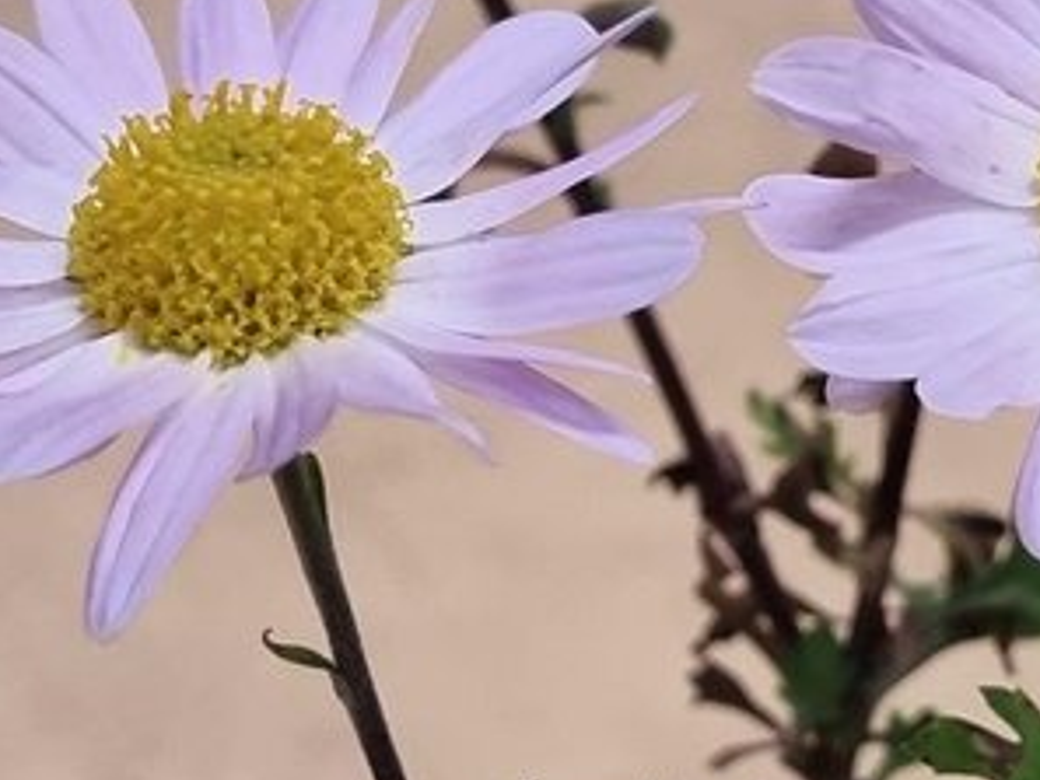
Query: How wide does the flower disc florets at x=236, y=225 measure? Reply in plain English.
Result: Looks like 19 mm.
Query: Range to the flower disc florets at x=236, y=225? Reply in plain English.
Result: The camera is 217 mm from the flower disc florets at x=236, y=225.
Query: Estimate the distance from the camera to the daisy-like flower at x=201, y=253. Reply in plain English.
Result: Roughly 218 mm from the viewpoint.
